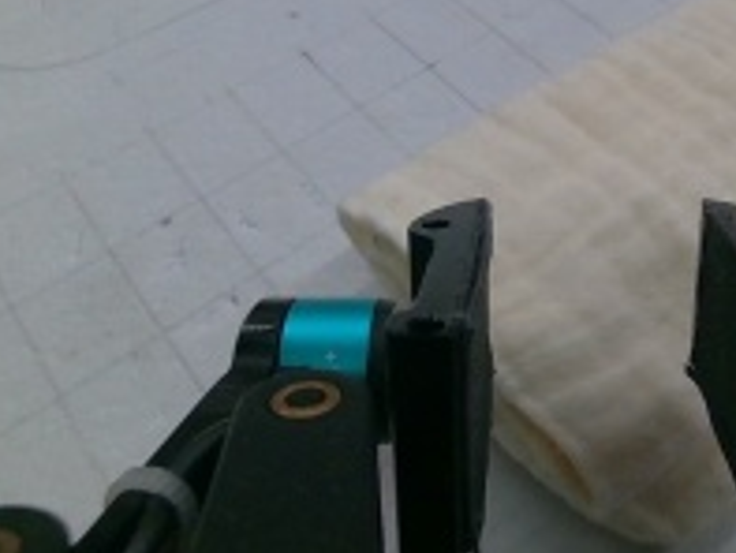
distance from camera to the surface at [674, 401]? about 10.5 cm
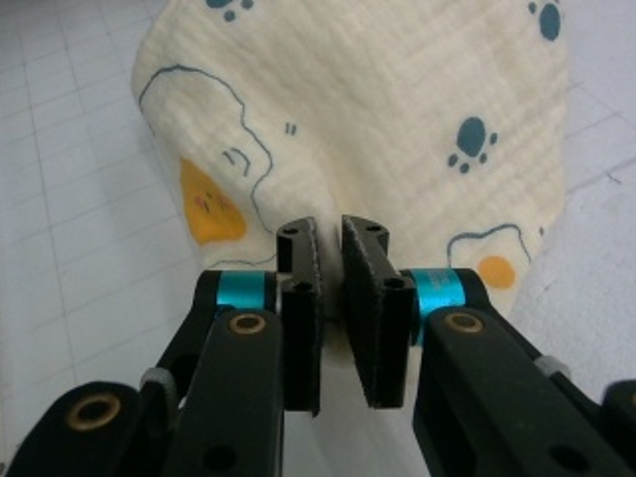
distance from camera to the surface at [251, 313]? about 7.2 cm
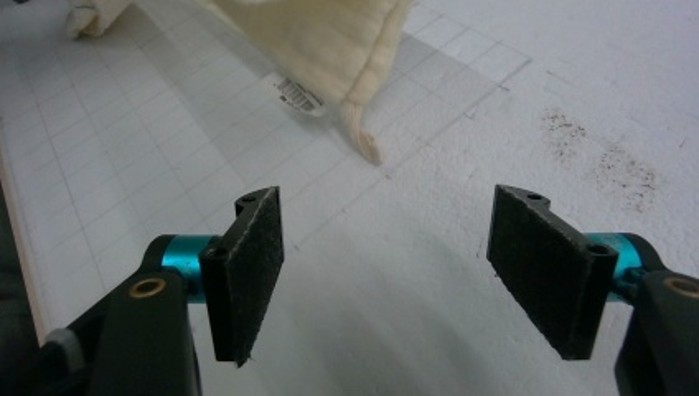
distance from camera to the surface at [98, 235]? about 16.3 cm
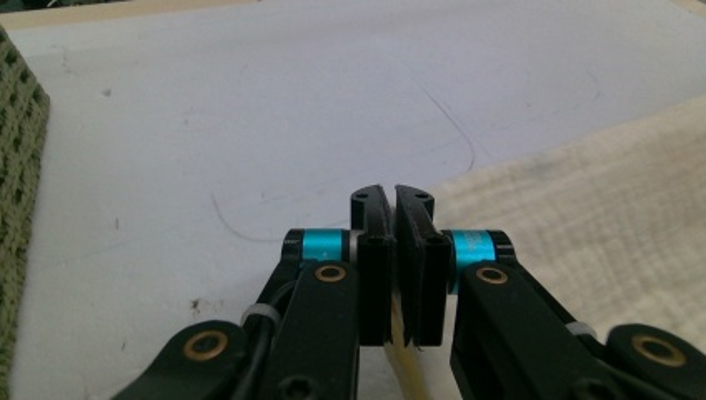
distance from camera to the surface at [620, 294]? about 14.6 cm
